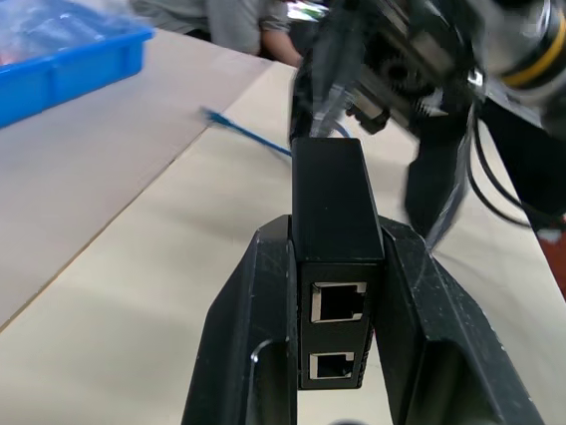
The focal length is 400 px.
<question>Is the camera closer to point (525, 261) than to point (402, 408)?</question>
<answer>No.</answer>
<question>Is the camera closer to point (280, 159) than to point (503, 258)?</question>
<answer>No.</answer>
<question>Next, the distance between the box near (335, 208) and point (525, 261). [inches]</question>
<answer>14.1 inches.</answer>
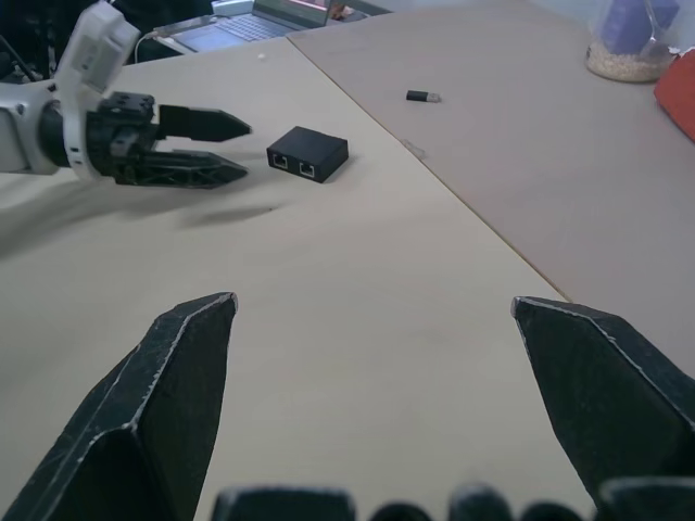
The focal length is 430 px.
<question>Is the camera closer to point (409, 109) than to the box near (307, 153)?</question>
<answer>No.</answer>
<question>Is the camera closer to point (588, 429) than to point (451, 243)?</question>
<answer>Yes.</answer>
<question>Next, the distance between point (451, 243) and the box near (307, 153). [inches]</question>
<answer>5.5 inches.</answer>
